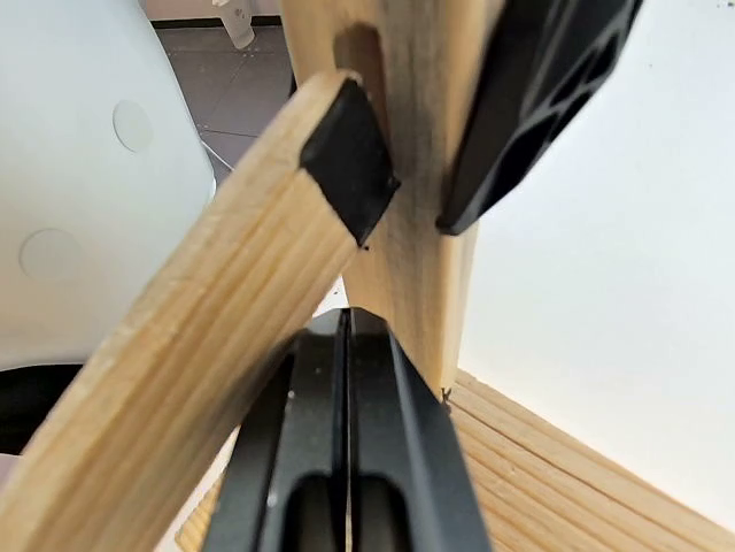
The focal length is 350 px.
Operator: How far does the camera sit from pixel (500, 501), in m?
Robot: 0.147 meters
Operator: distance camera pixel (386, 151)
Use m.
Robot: 0.076 meters
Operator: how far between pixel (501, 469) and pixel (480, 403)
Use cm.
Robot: 2.8 centimeters
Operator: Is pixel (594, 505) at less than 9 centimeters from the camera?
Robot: No
